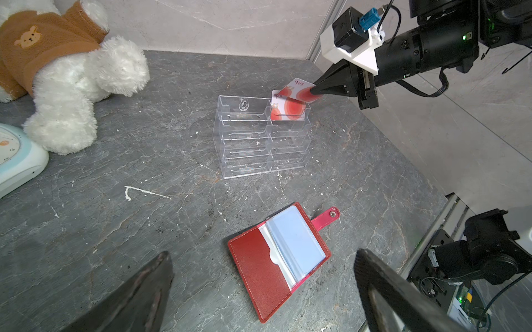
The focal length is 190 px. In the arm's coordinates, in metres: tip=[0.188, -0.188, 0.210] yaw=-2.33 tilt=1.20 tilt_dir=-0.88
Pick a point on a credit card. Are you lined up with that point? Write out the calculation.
Credit card: at (299, 86)
Going straight down, the gripper lands at: (216, 304)
Error right in the picture ≈ 0.082 m
Error up in the picture ≈ 0.282 m
Picture right, in the arm's axes = (cos(yaw), sin(yaw)) = (cos(-2.33), sin(-2.33)) = (-0.688, -0.725)
Picture up, in the arm's axes = (-sin(yaw), cos(yaw)) = (0.725, -0.688)
Move = error right · picture right + error up · picture up = 0.082 · (-0.688, -0.725) + 0.282 · (0.725, -0.688) = (0.148, -0.253) m
New position = tip + move = (0.188, -0.188) + (0.148, -0.253) = (0.336, -0.441) m
Distance to move = √(0.148² + (-0.253)²) = 0.293 m
Lined up (within 0.02 m)? 0.293 ≥ 0.02, so no
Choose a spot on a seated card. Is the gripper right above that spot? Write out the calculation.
Seated card: at (287, 110)
Going straight down, the gripper lands at: (216, 304)
Error right in the picture ≈ 0.089 m
Error up in the picture ≈ 0.305 m
Picture right, in the arm's axes = (cos(yaw), sin(yaw)) = (cos(-2.33), sin(-2.33)) = (-0.688, -0.725)
Picture up, in the arm's axes = (-sin(yaw), cos(yaw)) = (0.725, -0.688)
Move = error right · picture right + error up · picture up = 0.089 · (-0.688, -0.725) + 0.305 · (0.725, -0.688) = (0.160, -0.274) m
New position = tip + move = (0.188, -0.188) + (0.160, -0.274) = (0.348, -0.462) m
Distance to move = √(0.160² + (-0.274)²) = 0.317 m
Lined up (within 0.02 m)? 0.317 ≥ 0.02, so no
